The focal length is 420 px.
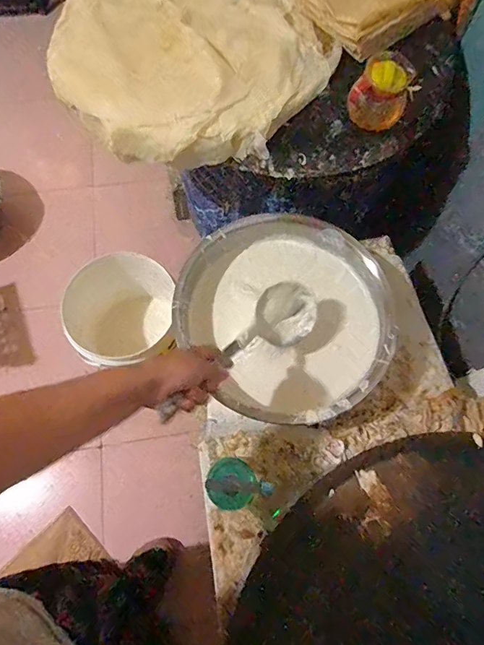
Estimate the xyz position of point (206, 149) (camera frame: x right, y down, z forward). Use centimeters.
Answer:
(-6.3, -30.4, 73.0)

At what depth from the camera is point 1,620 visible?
495 mm

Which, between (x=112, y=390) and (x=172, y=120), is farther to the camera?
(x=172, y=120)

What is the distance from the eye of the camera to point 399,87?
0.688 meters

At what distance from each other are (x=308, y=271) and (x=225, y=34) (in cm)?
47.2

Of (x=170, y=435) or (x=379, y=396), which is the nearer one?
(x=379, y=396)

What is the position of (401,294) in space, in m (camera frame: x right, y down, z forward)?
(0.336, -0.059, 0.881)

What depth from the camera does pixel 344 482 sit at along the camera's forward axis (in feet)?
1.577

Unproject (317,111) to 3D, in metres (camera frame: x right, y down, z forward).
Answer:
(0.137, -0.382, 0.754)

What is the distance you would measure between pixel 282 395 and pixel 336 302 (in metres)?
0.201

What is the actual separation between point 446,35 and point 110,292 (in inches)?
40.24

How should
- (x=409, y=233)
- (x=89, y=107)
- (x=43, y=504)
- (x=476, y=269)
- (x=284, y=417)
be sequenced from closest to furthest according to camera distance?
1. (x=284, y=417)
2. (x=89, y=107)
3. (x=476, y=269)
4. (x=409, y=233)
5. (x=43, y=504)

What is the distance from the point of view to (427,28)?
0.807m

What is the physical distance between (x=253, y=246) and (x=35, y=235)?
1168 millimetres

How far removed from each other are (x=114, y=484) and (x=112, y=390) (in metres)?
0.943

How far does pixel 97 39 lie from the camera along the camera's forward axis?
78.4 centimetres

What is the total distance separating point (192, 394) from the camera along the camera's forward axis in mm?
504

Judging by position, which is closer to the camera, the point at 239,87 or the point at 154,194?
the point at 239,87

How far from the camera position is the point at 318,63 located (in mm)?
782

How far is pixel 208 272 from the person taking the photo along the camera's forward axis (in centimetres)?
81.3

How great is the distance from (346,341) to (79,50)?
0.755 meters

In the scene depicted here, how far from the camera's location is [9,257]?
1606 mm

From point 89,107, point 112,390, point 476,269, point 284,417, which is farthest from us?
point 476,269
